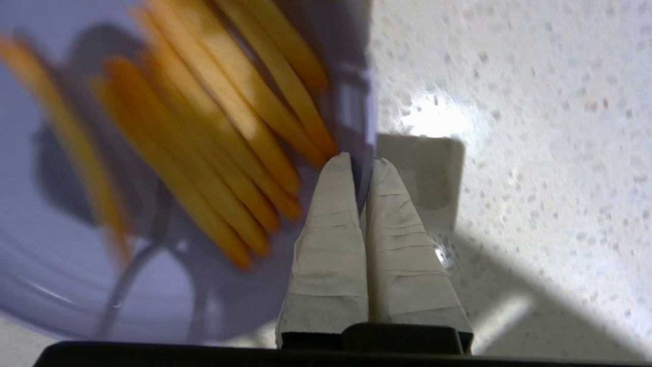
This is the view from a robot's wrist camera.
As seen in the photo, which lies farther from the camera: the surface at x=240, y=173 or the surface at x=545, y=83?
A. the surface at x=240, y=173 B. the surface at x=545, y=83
A
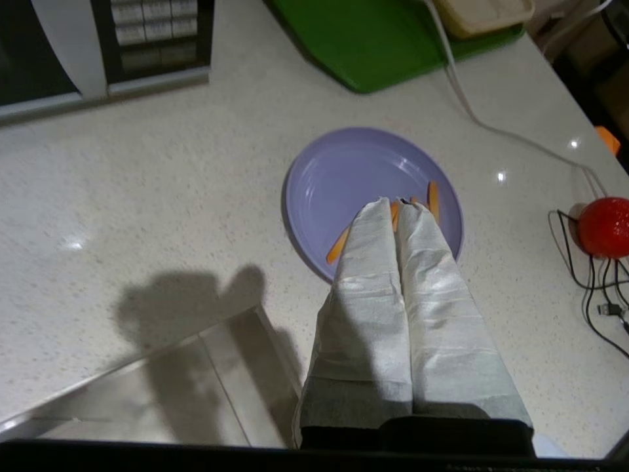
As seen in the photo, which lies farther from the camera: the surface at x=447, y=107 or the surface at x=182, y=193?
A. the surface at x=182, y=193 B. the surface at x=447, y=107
B
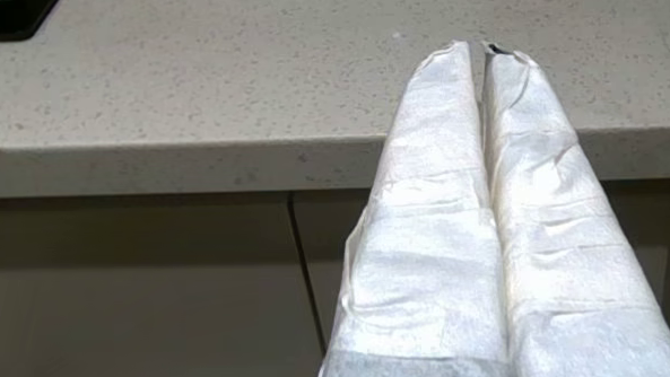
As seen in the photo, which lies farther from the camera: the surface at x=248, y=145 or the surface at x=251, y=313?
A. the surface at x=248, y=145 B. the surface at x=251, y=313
B
